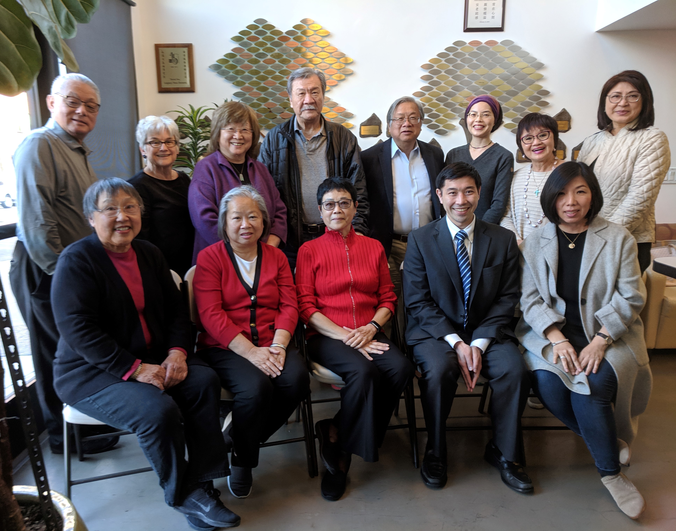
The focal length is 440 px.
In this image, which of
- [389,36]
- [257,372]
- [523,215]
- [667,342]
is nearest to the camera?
[257,372]

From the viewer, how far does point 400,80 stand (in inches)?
162

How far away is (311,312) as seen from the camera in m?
2.25

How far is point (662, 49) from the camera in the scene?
4023mm

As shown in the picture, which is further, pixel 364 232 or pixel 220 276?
pixel 364 232

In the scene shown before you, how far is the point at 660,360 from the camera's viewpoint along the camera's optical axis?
343cm

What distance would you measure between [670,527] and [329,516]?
1390 millimetres

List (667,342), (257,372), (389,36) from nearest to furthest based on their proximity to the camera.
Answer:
(257,372) → (667,342) → (389,36)

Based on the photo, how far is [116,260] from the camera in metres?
1.87

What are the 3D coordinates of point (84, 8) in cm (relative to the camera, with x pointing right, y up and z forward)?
(-59, 59, 101)

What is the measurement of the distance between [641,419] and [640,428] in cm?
13

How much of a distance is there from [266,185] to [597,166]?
193 cm

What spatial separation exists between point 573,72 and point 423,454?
12.3 ft

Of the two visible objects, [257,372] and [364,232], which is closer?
[257,372]

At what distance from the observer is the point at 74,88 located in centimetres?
206

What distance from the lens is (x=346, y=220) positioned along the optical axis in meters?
2.32

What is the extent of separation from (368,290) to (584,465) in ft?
4.55

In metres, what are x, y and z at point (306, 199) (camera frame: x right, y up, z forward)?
(-0.20, 0.41, 2.71)

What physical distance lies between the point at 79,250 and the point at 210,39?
9.96 ft

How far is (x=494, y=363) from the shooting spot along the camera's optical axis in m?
2.08

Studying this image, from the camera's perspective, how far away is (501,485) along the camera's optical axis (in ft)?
6.70

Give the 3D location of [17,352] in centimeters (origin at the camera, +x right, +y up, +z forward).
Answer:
(-85, -23, 116)

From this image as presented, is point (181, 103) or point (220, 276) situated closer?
point (220, 276)
